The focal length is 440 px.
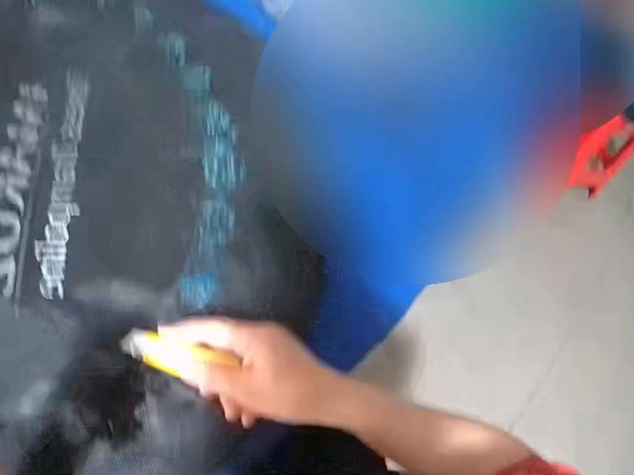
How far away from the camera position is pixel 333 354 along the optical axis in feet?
1.49

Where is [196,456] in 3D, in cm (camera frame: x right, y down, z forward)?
(-10.4, 19.9, 35.3)

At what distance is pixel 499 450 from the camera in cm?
35.8

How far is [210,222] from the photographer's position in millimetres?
454

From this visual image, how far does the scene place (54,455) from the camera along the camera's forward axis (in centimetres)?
30.7

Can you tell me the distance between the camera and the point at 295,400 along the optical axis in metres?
0.34

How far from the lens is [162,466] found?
33.8 cm

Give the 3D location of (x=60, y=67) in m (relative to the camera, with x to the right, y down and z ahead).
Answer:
(-0.338, -0.241, 0.494)

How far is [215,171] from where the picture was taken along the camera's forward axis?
1.586ft

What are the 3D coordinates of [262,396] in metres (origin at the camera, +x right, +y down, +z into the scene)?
(-0.042, 0.130, 0.344)

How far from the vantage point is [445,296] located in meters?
1.31

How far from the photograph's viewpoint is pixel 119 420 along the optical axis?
0.34m

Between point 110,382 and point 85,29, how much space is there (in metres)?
0.50
